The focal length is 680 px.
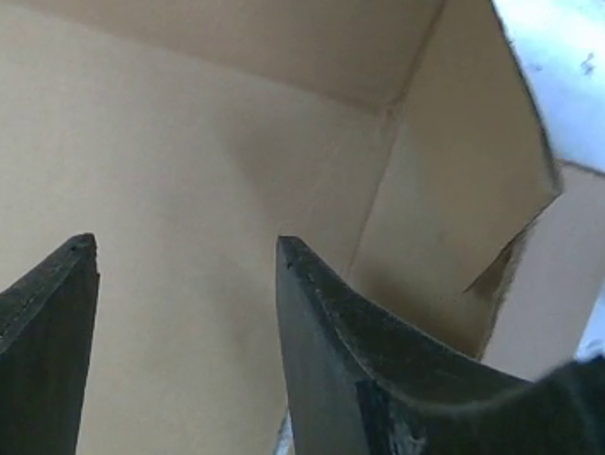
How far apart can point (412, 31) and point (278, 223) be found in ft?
0.228

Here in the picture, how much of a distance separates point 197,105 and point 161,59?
20 mm

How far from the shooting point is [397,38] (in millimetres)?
198

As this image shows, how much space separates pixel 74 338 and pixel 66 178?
10.9 cm

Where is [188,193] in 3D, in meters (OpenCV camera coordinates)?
(-0.037, -0.011, 0.216)

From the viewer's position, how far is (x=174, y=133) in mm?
215

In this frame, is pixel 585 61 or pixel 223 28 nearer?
pixel 585 61

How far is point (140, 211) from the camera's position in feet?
0.718

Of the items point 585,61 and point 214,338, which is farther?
point 214,338

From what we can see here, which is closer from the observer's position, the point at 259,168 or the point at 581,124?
the point at 581,124

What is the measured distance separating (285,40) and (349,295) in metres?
0.118

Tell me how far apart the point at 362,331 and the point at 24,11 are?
18.3cm

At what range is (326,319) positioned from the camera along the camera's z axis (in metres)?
0.097

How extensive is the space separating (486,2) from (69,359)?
5.33 inches

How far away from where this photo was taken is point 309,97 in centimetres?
20.7

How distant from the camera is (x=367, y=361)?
0.270 feet

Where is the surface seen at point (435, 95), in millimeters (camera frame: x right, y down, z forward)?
(36, -36, 189)

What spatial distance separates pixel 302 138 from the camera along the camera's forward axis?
20.9 cm

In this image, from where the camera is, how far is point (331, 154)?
0.207 m

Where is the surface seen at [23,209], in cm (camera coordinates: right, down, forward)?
(-9.5, -0.6, 22.2)

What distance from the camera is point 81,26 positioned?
0.215 m
